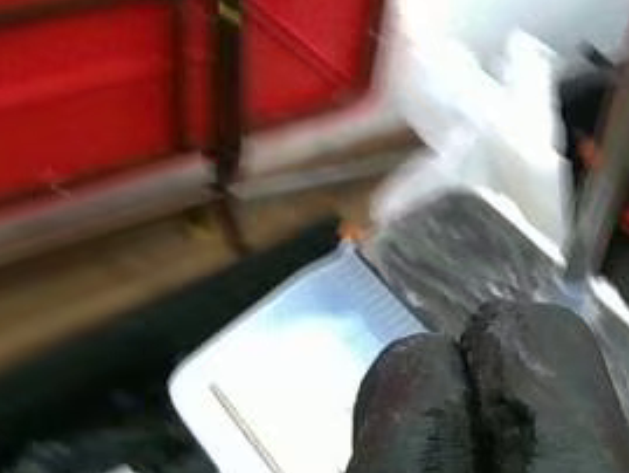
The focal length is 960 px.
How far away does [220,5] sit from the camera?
0.91 m

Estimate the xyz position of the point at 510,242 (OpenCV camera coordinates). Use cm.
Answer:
(12.0, 0.3, 56.8)

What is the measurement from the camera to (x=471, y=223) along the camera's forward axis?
0.57 metres

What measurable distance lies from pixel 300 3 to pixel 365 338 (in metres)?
0.60

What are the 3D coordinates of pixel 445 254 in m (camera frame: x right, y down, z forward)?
(0.079, 0.010, 0.560)

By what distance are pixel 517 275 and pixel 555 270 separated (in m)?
0.02

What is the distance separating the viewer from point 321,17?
1.07 m

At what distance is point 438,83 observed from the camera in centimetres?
116.9

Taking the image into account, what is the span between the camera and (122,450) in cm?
82.7

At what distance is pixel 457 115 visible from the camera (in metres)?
1.17

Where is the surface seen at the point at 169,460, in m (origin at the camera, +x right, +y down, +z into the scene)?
(-0.120, 0.188, 0.828)

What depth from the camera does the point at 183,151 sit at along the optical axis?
107.0cm

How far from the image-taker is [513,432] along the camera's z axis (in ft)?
0.24

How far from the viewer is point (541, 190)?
1147 mm

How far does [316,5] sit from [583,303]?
618 millimetres

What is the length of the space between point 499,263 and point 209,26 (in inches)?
19.34

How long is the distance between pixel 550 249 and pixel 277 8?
22.00 inches
